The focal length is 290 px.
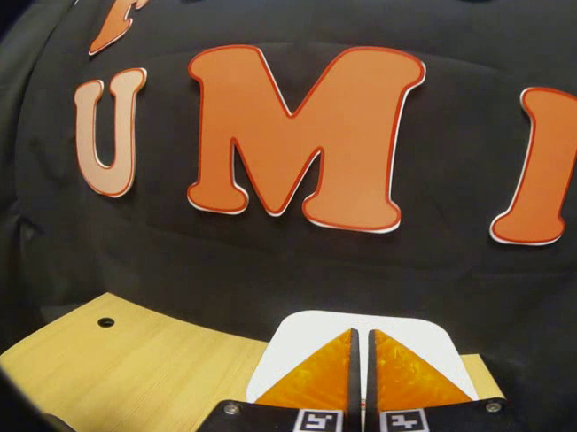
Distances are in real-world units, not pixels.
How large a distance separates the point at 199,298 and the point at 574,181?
77.7cm

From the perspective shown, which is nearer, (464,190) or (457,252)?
(464,190)

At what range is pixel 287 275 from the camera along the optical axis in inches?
19.31

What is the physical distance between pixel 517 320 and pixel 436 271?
0.877ft

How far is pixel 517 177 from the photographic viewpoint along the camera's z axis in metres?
0.312

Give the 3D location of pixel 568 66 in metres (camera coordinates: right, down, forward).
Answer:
(0.404, -0.272, 0.209)

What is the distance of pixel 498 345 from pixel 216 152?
73.1cm

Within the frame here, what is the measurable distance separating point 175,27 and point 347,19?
0.998 feet

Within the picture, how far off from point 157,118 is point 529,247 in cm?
68.3

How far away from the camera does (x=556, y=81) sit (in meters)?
0.230

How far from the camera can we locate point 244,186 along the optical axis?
431 mm

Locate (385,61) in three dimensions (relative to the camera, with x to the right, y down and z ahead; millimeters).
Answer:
(114, -230, 304)

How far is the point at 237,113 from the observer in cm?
38.3

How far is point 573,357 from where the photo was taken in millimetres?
311

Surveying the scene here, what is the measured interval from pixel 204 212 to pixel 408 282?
0.371 metres

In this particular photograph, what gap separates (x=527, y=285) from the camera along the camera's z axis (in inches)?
14.75

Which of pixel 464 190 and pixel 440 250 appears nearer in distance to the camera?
pixel 464 190

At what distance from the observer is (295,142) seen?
37.8cm

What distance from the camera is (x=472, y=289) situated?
40.9 cm

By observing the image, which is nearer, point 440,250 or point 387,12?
point 387,12

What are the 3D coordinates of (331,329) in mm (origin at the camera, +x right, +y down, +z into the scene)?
(44, 152, 308)
